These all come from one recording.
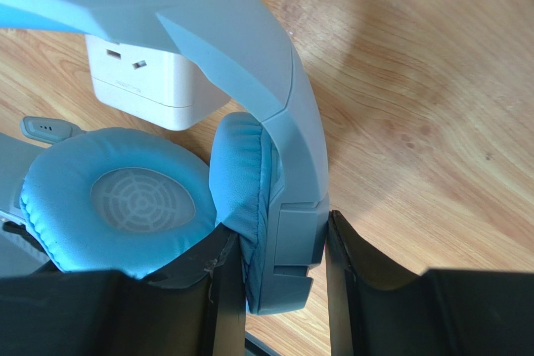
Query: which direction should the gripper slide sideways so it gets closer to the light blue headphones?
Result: Left.
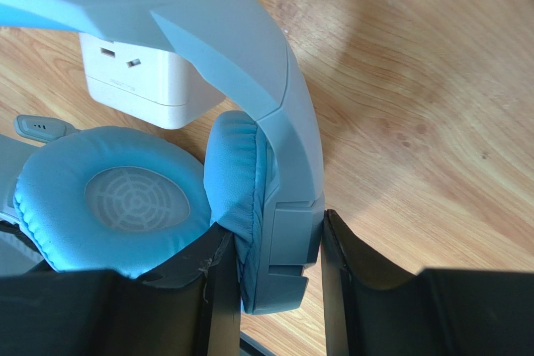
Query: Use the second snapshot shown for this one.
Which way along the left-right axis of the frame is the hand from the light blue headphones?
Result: Right.
